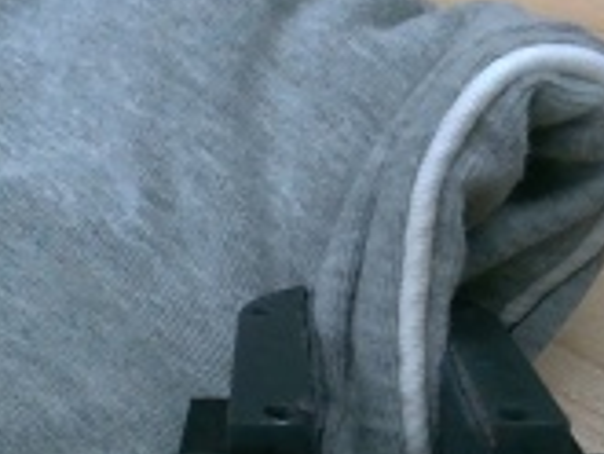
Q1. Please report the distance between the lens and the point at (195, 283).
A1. 3.6 in

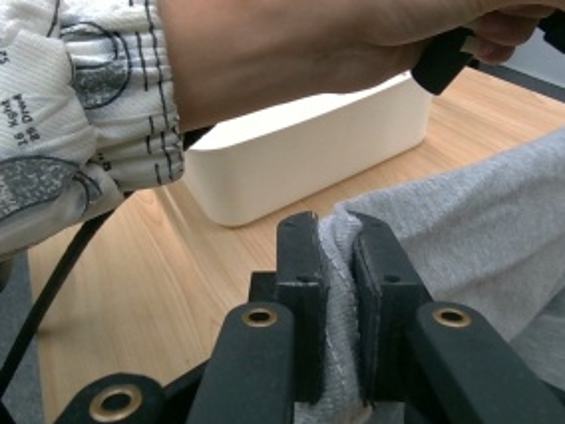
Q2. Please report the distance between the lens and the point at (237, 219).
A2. 15.8 in

